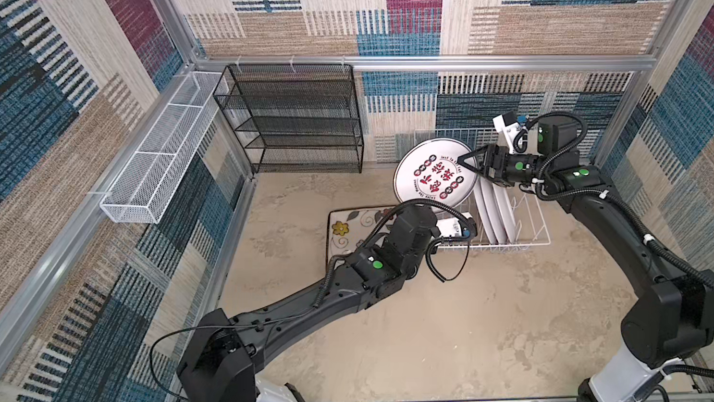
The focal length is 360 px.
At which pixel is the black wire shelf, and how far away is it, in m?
(294, 118), 1.121 m
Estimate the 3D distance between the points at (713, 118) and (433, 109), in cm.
67.6
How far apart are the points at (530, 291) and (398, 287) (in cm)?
49.1
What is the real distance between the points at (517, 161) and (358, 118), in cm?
54.0
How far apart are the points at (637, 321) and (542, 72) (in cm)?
74.7
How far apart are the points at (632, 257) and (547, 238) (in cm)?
40.1
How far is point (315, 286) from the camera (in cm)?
51.5
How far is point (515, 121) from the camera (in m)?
0.730
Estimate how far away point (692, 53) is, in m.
0.846
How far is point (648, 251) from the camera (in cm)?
49.5
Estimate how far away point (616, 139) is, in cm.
116.3
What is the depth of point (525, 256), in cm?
100.5
